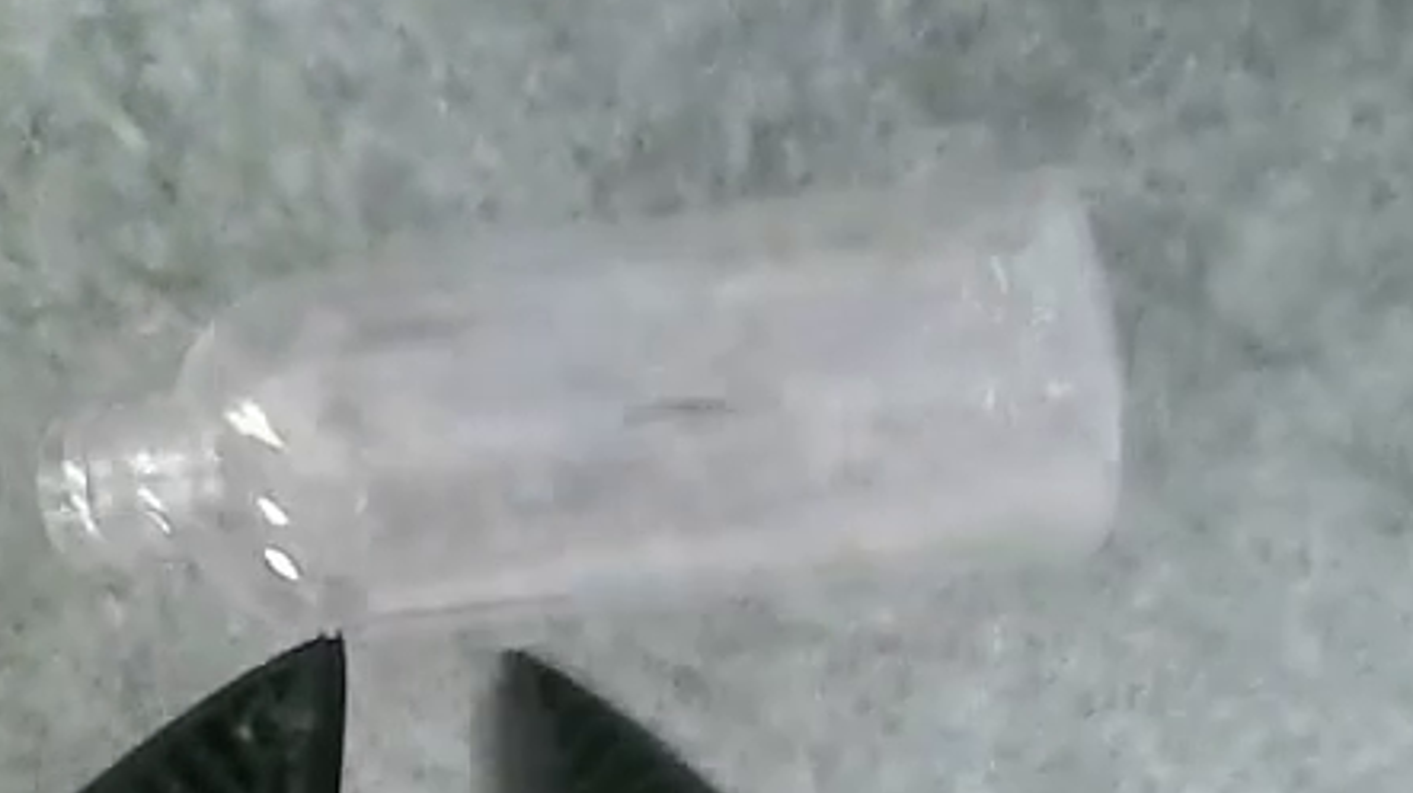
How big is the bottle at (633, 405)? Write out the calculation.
True size ≈ 13.7 cm
Endpoints: (42, 464), (1117, 358)
Apparent size = √((1117 − 42)² + (464 − 358)²) = 1080 px
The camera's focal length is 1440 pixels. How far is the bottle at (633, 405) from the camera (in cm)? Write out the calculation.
Distance = focal length × true size ÷ apparent size = 1440 × 13.7 ÷ 1080 = 18.3 cm
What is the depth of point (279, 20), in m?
0.164
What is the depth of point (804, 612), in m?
0.196
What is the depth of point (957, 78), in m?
0.163
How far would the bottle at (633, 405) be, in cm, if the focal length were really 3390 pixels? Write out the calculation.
Distance = focal length × true size ÷ apparent size = 3390 × 13.7 ÷ 1080 = 43.0 cm
